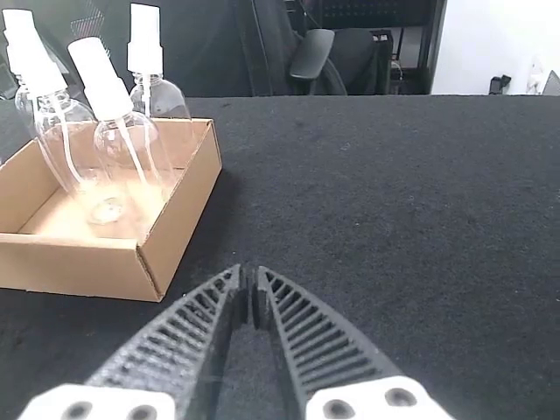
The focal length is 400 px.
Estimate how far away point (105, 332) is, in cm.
24.2
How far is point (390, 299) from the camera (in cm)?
23.5
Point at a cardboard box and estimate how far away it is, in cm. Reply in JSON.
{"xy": [44, 258], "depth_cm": 24.5}
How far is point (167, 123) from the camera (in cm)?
29.8
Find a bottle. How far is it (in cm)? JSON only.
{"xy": [129, 146], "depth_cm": 25.7}
